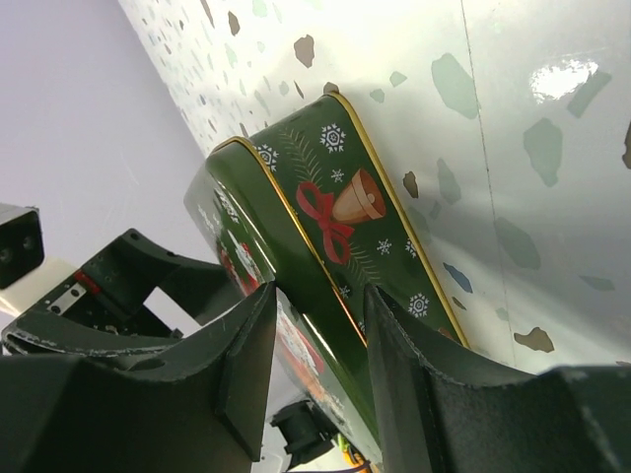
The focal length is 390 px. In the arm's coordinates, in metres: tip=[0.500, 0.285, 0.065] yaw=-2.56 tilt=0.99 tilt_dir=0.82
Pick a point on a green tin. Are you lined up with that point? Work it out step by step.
Green tin: pixel (294, 204)
Going straight down, the gripper lands at: (388, 245)
Gap right in the image ≈ -0.022 m
Gap up in the image ≈ 0.026 m
Image right, in the arm's axes = (cos(yaw), sin(yaw)) = (cos(-2.56), sin(-2.56)) = (-0.836, -0.549)
Image up, in the arm's axes = (-sin(yaw), cos(yaw)) = (0.549, -0.836)
Move = gap right * image right + gap up * image up = -0.022 * (-0.836, -0.549) + 0.026 * (0.549, -0.836) = (0.033, -0.010) m
Goal = tip + move = (0.500, 0.285) + (0.033, -0.010) = (0.533, 0.275) m
Length of the move = sqrt(0.033^2 + (-0.010)^2) = 0.034 m
Lined up (within 0.02 m)? 0.034 >= 0.02, so no
